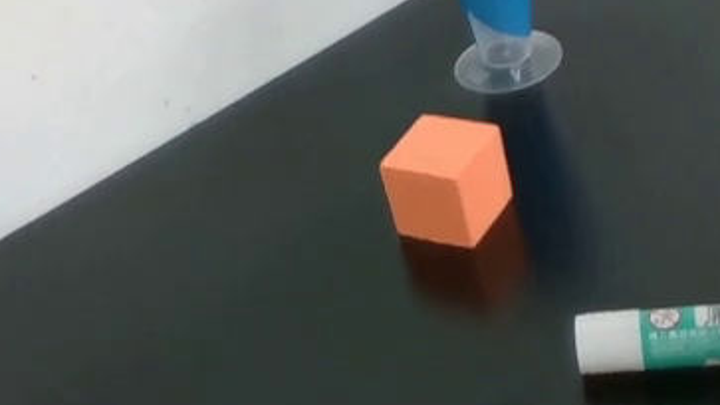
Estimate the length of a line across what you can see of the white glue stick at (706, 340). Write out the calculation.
True size ~ 2.0 cm
Endpoints: (704, 305), (708, 367)
Size in pixels = sqrt((708 - 704)**2 + (367 - 305)**2) = 62 px
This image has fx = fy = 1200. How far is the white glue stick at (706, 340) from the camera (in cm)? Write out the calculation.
Distance = focal length * true size / size in pixels = 1200 * 2.0 / 62 = 38.7 cm
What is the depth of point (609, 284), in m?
0.458
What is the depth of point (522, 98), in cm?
58.1
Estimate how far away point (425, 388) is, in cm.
44.0
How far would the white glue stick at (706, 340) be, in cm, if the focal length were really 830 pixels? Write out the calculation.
Distance = focal length * true size / size in pixels = 830 * 2.0 / 62 = 26.8 cm
